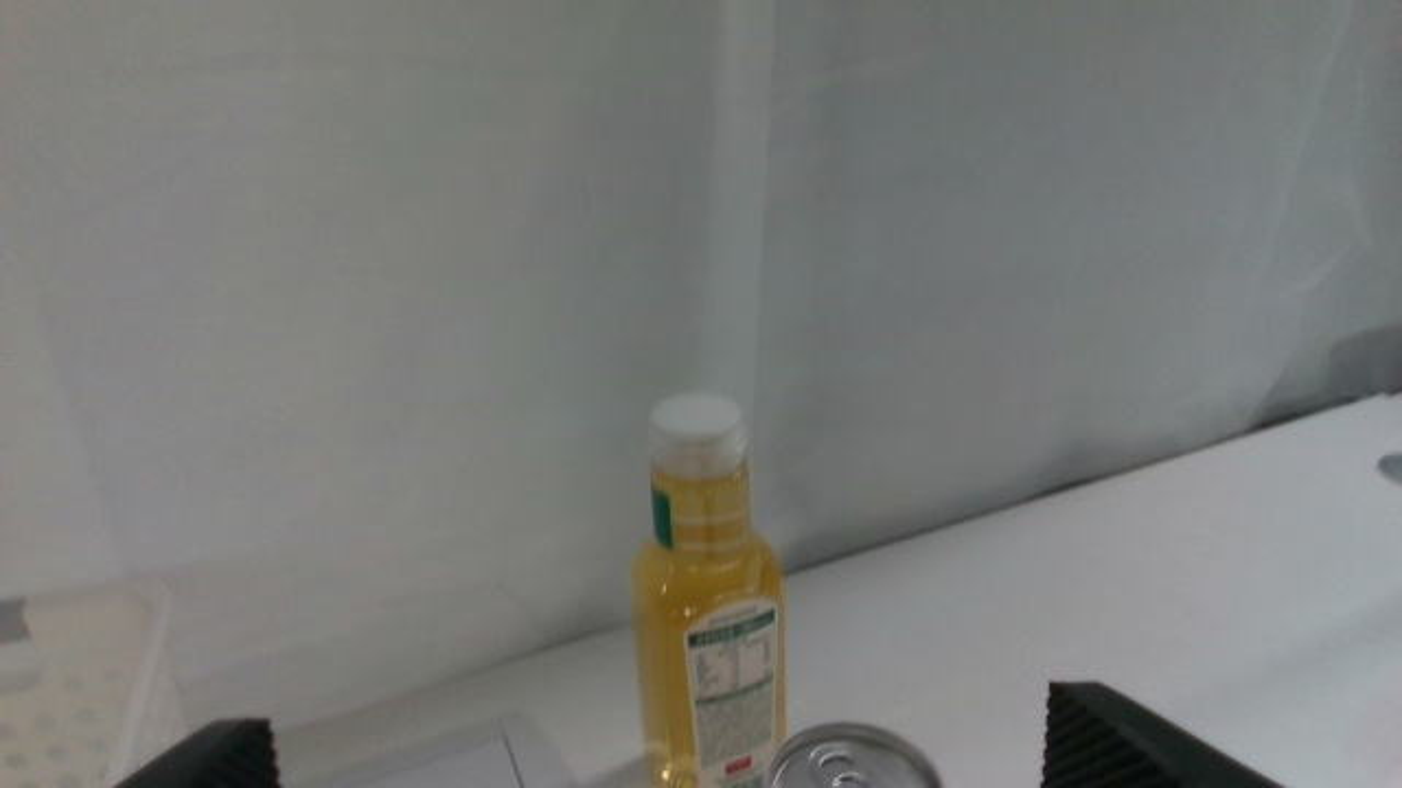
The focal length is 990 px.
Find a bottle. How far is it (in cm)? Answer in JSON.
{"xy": [708, 576], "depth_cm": 36.0}
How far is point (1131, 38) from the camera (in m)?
0.519
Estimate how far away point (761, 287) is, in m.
0.495
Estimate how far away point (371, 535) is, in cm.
47.1
